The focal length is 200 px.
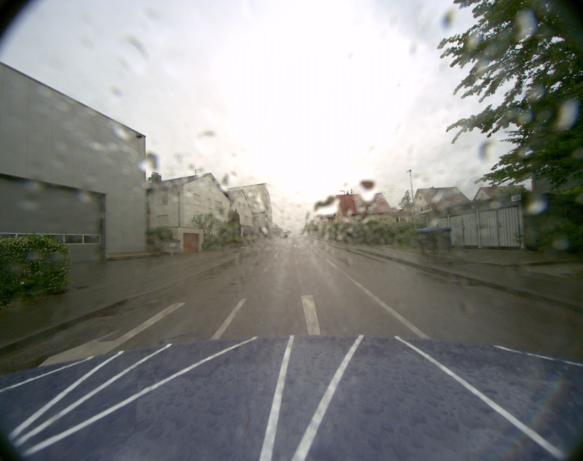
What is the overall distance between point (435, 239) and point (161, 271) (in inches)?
517

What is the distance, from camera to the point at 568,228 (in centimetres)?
686

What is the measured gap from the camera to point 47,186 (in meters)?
12.7

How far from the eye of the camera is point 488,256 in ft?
28.4

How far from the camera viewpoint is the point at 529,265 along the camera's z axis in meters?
6.86

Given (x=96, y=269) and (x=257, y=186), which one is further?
(x=257, y=186)

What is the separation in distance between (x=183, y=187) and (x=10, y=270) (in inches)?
861

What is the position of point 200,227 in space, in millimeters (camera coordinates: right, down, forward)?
(-11166, -659, 24903)

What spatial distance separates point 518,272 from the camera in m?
6.42

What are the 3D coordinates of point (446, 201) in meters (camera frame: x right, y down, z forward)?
(33.63, -6.81, 44.65)

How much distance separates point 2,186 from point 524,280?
22.8m

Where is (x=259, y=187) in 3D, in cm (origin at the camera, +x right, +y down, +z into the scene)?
(-956, -1321, 5980)

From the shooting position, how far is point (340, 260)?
11309 millimetres

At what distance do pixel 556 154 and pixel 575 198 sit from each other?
6660 millimetres

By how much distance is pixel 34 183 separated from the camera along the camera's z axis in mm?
12014

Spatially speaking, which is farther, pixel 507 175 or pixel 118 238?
pixel 118 238

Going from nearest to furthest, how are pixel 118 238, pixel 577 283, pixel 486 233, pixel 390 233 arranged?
pixel 577 283 → pixel 486 233 → pixel 118 238 → pixel 390 233

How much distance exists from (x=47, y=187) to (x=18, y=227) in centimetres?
279

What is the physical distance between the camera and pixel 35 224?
12.1m

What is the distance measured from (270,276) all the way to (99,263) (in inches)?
541

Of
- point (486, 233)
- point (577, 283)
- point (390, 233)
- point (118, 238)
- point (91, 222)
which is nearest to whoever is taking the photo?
point (577, 283)

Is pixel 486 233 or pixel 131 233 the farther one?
pixel 131 233

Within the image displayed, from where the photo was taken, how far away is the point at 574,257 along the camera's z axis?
6.80 meters
